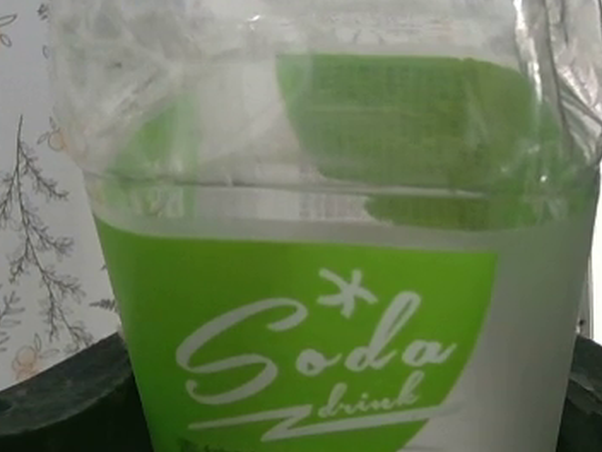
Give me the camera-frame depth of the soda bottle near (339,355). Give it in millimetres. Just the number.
69

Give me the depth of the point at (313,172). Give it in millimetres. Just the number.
65

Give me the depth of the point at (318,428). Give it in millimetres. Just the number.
73

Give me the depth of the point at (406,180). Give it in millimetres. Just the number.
64

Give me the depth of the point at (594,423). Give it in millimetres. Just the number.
72

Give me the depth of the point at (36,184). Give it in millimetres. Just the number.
319

